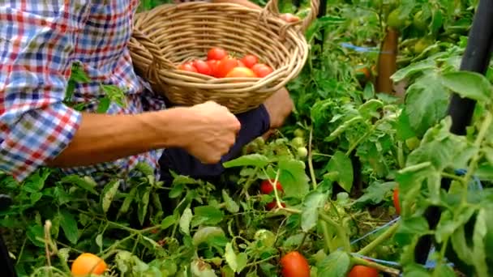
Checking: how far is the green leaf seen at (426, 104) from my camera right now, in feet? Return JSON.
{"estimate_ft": 5.4}
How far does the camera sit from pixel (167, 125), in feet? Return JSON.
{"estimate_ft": 6.4}
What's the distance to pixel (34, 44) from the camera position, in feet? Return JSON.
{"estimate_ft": 5.9}
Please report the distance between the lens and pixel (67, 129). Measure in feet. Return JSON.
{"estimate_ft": 6.0}
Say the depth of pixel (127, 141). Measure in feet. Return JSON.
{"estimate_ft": 6.4}
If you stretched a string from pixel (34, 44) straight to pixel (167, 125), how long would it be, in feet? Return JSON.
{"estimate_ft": 1.0}
